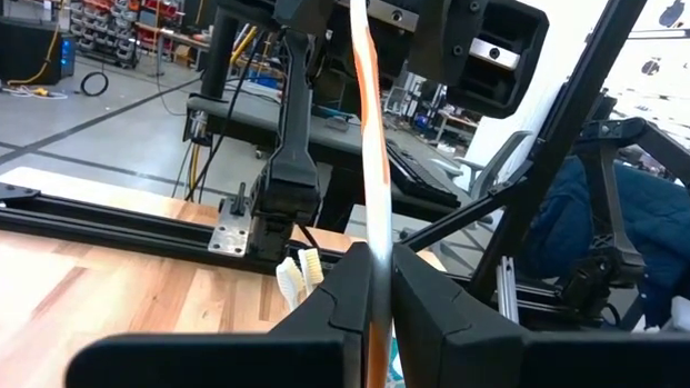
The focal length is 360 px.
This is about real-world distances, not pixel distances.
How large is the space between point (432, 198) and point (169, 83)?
5045 mm

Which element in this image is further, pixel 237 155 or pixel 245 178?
pixel 237 155

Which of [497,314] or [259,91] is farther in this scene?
[259,91]

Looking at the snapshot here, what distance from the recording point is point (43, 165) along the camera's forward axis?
2246 mm

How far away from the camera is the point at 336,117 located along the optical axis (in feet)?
3.34

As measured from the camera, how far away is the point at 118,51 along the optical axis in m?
4.66

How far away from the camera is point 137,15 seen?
445.2 cm

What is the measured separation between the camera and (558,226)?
1426 mm

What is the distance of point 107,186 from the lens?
59.2 centimetres

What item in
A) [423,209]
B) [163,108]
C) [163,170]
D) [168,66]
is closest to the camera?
[423,209]

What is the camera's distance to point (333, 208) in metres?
0.88

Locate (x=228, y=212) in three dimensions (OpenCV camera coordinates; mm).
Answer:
(-195, 32, 600)

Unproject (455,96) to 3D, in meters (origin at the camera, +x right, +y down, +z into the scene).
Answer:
(0.065, -0.058, 0.213)

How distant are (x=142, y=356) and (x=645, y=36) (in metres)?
5.34

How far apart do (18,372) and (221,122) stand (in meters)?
0.57

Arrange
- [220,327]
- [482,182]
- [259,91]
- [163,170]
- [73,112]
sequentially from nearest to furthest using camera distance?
[220,327]
[259,91]
[482,182]
[163,170]
[73,112]

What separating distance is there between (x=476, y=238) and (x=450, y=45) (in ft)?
10.38

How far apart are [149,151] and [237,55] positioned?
99.52 inches

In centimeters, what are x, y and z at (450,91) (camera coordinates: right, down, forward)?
(6.3, -6.1, 21.4)

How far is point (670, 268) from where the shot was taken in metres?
1.07

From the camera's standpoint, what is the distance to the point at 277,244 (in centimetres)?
50.8

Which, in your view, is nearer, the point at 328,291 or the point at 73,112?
the point at 328,291

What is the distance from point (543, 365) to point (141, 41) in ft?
19.11
